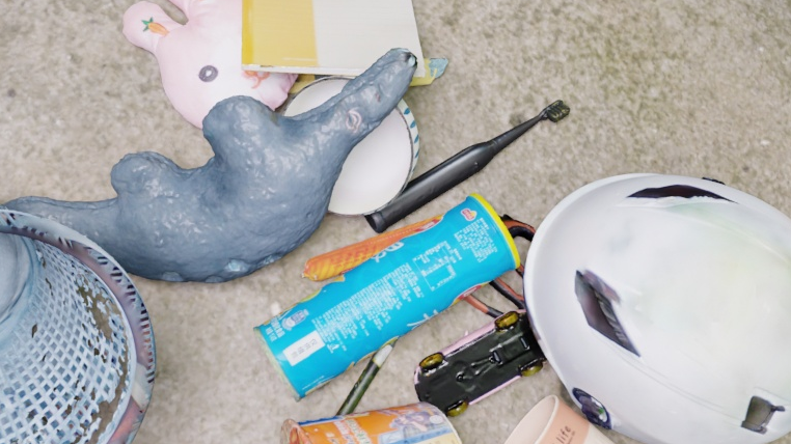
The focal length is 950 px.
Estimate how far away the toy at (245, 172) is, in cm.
74.4
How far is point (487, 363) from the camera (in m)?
0.777
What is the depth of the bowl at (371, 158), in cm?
79.3
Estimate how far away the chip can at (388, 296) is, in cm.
76.3
